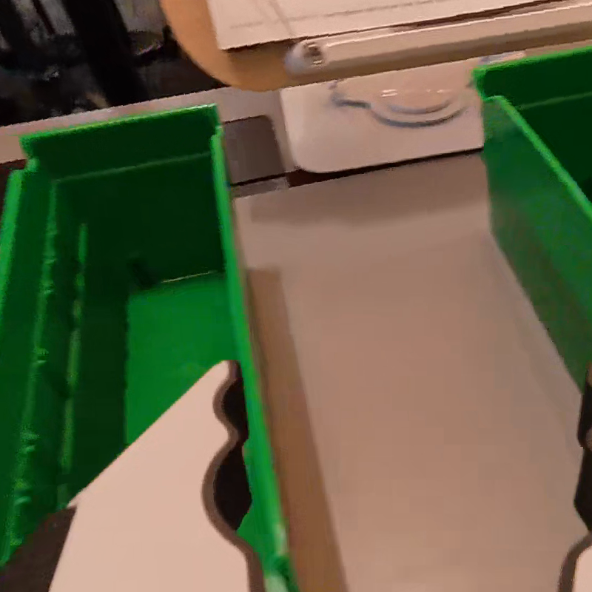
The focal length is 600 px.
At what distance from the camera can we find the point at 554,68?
1.176ft

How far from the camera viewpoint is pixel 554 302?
0.311 metres

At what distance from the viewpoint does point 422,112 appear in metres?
0.525

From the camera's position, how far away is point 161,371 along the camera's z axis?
0.374 metres

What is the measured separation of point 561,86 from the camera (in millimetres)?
364

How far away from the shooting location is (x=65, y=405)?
0.295 m

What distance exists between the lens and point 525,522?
25.2 cm
